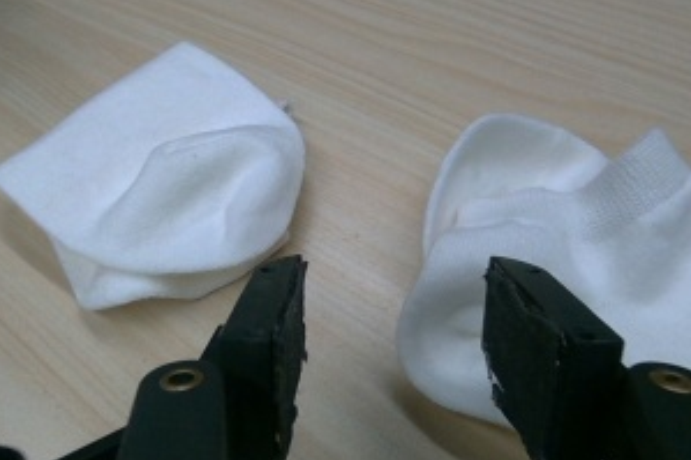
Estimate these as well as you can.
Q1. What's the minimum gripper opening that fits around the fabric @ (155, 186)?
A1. Something like 8.3 cm.

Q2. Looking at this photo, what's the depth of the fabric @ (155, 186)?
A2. It's about 14.7 cm away.

